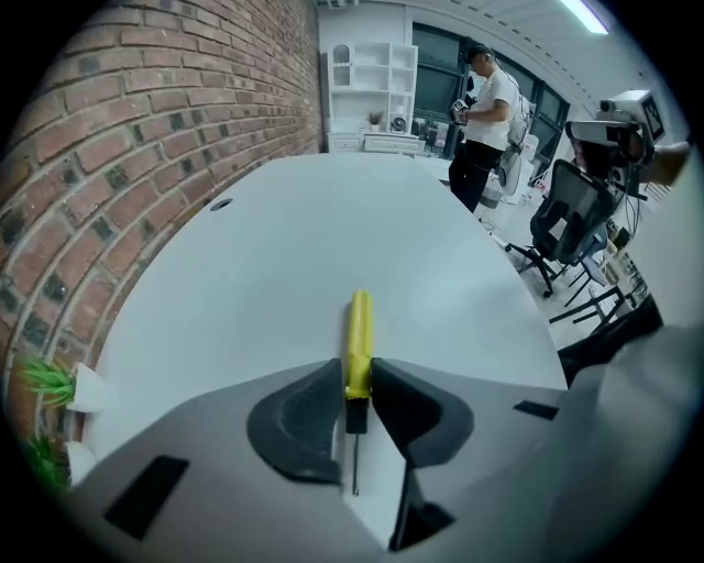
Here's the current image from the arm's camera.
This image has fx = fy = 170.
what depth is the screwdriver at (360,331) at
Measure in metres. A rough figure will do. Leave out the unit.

0.12

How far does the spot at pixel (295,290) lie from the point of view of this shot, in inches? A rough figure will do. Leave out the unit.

6

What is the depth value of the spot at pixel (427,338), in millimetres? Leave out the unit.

121

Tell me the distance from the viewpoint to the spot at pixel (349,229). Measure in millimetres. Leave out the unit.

214

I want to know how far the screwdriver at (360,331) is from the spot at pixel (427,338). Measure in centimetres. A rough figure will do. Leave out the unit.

5

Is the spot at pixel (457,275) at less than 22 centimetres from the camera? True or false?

true

